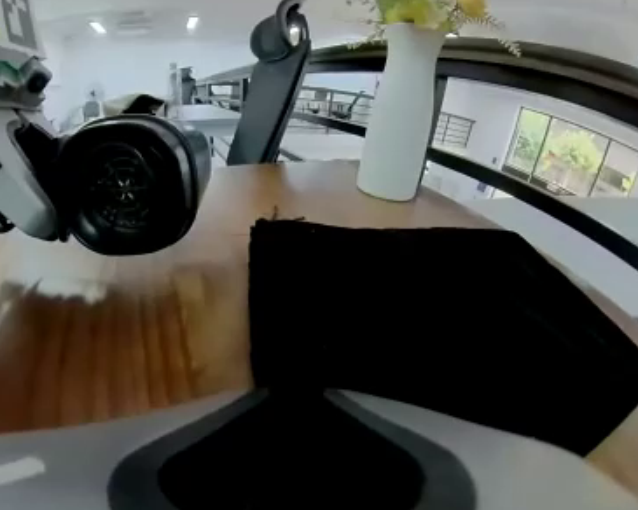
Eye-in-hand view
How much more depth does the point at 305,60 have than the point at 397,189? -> Depth difference is 22.3 centimetres.
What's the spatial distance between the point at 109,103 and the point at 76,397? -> roughly 142.9 centimetres
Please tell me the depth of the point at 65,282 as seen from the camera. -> Its depth is about 17.7 centimetres.
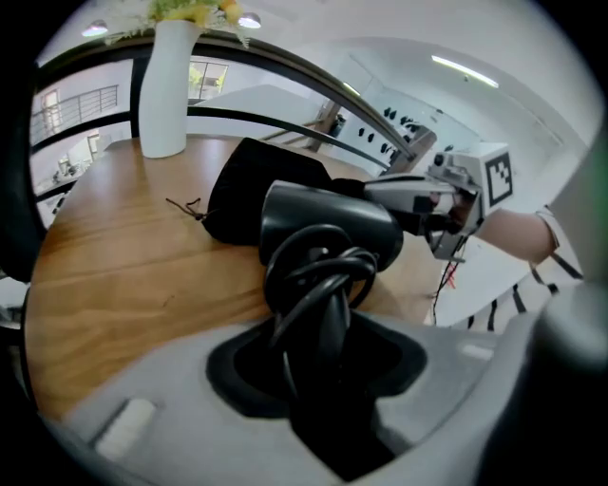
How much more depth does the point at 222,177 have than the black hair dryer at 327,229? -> Depth difference is 9.1 centimetres.
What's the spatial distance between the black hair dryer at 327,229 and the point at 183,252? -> roughly 14.9 centimetres
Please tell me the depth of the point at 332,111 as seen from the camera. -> Its depth is about 194.4 centimetres.
